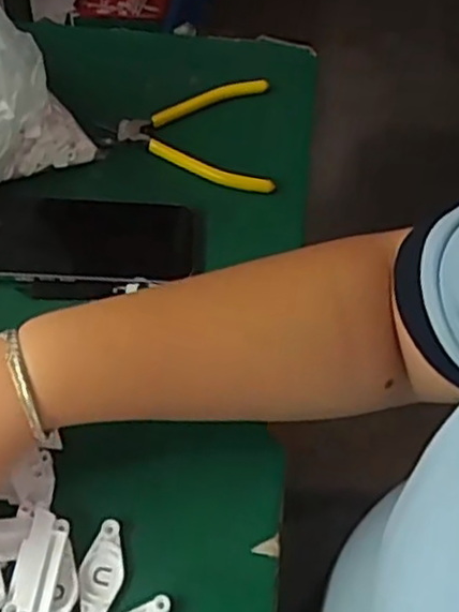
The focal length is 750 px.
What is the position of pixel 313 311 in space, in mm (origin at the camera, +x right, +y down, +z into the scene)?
(44, 2, 397)

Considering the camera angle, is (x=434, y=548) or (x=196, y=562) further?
(x=196, y=562)

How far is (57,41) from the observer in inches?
23.89

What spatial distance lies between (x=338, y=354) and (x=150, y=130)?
282 mm

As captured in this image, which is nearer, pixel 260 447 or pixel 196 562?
pixel 196 562

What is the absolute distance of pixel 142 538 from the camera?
43.3 centimetres

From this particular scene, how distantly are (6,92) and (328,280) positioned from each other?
0.714ft

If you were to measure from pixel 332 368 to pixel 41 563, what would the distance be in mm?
186

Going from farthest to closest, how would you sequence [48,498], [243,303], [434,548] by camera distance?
1. [48,498]
2. [243,303]
3. [434,548]

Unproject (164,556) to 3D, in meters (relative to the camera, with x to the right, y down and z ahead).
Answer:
(-0.036, 0.136, 0.428)

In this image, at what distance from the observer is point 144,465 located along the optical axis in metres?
0.46

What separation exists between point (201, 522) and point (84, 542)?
0.217 ft

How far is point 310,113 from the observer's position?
2.149ft

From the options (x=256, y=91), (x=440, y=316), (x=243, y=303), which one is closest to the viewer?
(x=440, y=316)

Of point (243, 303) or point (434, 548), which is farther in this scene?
point (243, 303)

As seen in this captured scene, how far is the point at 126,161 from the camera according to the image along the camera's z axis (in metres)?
0.58

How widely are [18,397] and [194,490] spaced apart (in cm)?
13.7

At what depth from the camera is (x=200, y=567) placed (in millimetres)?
427

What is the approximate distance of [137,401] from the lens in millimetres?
390

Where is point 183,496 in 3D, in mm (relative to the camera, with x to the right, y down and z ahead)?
(-27, 110, 450)

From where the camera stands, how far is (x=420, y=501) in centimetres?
30.2

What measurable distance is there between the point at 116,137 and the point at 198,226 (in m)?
0.12

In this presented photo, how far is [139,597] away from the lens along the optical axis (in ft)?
1.36
